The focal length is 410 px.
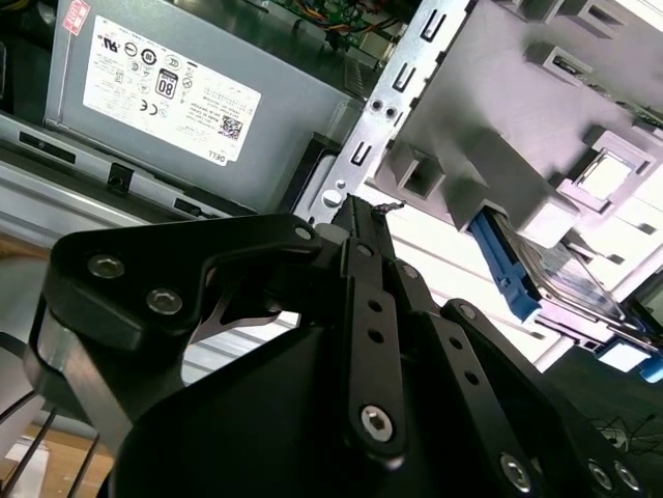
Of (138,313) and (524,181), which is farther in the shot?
(524,181)

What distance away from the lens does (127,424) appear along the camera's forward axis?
0.210 feet

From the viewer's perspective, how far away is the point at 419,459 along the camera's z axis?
68 mm

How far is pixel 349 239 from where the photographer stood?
123 mm

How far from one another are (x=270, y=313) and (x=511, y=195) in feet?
0.694

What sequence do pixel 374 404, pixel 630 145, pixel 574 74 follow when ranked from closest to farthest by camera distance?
1. pixel 374 404
2. pixel 574 74
3. pixel 630 145

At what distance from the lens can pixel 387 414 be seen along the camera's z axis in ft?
0.217

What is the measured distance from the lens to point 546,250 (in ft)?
1.063

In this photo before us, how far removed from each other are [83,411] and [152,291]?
3.0 cm

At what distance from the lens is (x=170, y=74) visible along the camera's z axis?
7.38 inches

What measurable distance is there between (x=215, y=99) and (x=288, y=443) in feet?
0.560

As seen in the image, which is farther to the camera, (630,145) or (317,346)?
(630,145)

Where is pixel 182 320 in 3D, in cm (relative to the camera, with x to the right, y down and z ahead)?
(-2.6, 1.3, 7.2)

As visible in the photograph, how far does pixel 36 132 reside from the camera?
194 mm

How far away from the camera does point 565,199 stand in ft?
0.770

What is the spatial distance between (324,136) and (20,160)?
0.151 meters

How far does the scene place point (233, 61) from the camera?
0.184 meters

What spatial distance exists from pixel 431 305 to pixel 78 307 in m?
0.085

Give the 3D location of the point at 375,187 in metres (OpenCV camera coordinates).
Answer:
(0.042, -0.056, 0.385)

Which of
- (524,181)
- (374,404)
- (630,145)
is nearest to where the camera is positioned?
(374,404)

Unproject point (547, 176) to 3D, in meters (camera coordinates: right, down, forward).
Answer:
(0.194, -0.062, 0.364)

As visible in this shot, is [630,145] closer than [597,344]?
No

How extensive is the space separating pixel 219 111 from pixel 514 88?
0.817 ft
